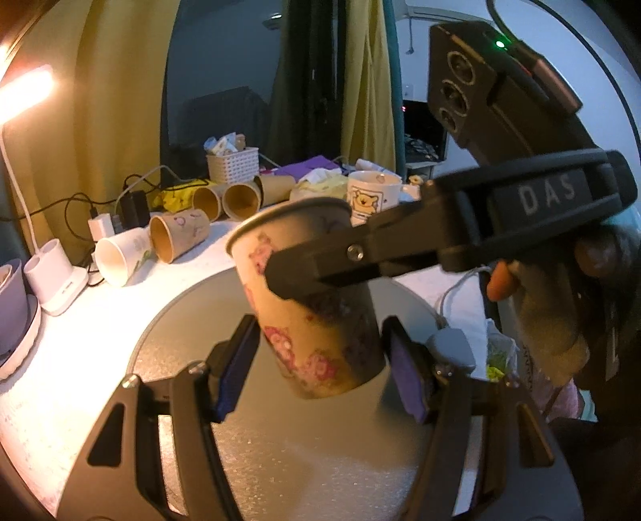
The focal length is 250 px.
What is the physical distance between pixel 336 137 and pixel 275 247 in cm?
115.0

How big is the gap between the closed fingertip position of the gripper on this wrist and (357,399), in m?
0.082

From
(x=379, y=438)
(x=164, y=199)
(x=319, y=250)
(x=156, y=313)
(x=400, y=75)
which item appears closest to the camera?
(x=319, y=250)

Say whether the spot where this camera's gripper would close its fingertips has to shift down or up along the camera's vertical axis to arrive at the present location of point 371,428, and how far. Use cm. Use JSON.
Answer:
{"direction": "down", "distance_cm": 8.4}

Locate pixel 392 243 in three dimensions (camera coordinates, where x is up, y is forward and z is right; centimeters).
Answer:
(0.4, 6.4, 1.9)

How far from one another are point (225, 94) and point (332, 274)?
0.939 m

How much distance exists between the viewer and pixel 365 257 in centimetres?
7.3

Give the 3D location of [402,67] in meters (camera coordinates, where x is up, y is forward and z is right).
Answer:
(1.643, 1.535, 0.713)

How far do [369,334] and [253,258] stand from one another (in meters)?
0.060

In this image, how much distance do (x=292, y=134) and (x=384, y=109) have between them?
47.9 cm

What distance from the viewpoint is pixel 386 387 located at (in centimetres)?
17.0

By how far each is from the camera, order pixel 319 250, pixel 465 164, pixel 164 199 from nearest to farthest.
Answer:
pixel 319 250 < pixel 164 199 < pixel 465 164

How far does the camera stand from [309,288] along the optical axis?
85 mm

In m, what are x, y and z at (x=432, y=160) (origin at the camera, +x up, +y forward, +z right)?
(0.685, 1.465, 0.774)

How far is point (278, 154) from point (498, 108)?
1242mm

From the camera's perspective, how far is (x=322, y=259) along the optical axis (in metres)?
0.079

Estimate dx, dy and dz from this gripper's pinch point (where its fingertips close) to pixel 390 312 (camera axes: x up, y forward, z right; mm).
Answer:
(-20, 113, 73)

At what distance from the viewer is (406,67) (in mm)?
1526

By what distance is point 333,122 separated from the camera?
104.3 centimetres

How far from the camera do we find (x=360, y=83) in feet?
3.057

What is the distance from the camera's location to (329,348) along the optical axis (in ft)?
0.318

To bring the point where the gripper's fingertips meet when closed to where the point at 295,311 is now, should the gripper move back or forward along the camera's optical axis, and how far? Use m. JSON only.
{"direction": "back", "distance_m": 0.034}

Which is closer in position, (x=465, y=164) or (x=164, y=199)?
(x=164, y=199)

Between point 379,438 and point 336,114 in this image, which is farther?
point 336,114

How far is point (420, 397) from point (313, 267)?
0.187 ft

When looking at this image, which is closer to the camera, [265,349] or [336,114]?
[265,349]

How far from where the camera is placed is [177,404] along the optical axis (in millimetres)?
55
